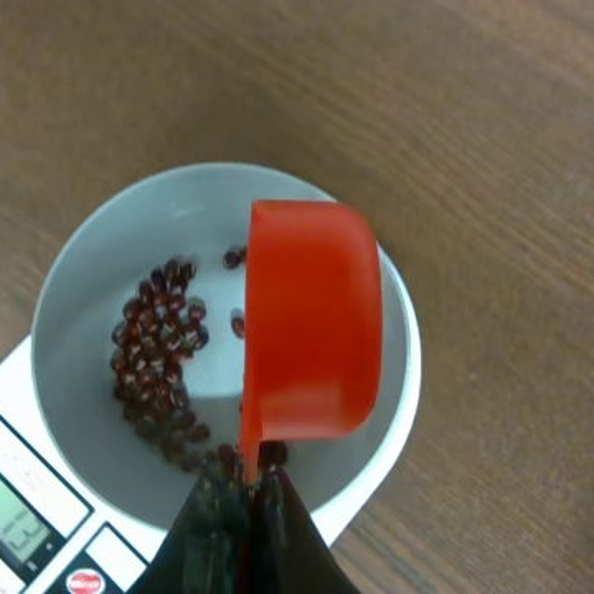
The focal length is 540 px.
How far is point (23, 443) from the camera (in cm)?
22.3
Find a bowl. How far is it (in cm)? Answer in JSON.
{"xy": [179, 215], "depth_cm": 19.7}
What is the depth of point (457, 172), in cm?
27.4
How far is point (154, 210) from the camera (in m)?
0.19
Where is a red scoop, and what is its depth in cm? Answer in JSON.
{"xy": [314, 279], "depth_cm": 10.0}
